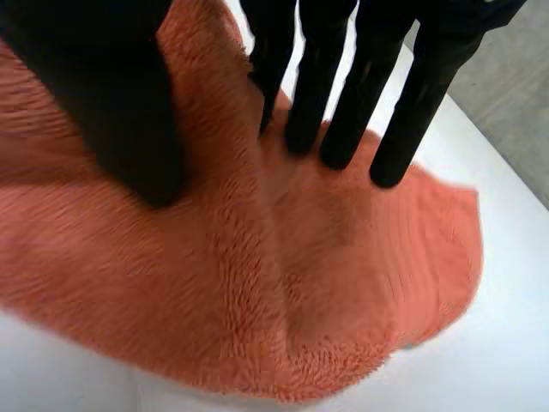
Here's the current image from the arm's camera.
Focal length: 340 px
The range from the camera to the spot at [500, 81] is 51 cm.
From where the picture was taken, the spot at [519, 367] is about 20 cm away.
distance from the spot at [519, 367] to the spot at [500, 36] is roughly 50 cm
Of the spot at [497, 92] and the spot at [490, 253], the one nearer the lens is the spot at [490, 253].
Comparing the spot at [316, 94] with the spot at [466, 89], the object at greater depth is the spot at [466, 89].
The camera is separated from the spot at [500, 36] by 51 cm.
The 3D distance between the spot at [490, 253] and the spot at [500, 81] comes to 36 cm.
